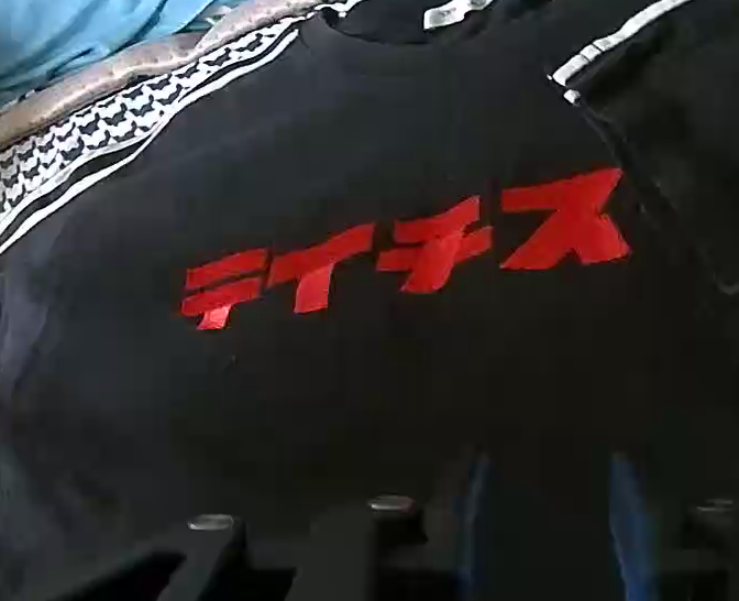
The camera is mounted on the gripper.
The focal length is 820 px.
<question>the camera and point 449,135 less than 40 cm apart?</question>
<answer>yes</answer>
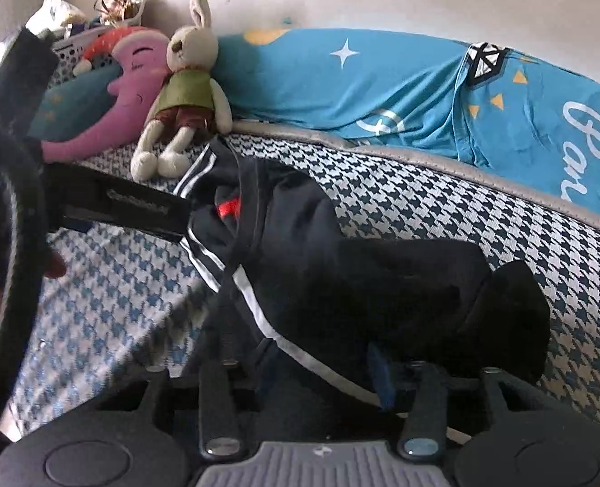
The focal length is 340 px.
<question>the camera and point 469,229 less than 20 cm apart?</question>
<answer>no</answer>
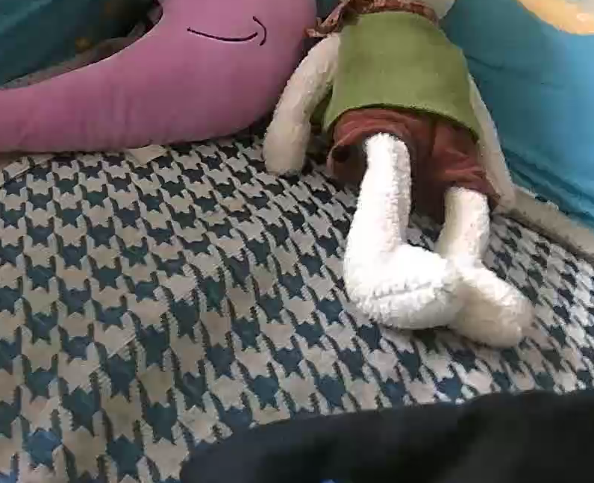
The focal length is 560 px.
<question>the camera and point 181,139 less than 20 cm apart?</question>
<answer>no</answer>
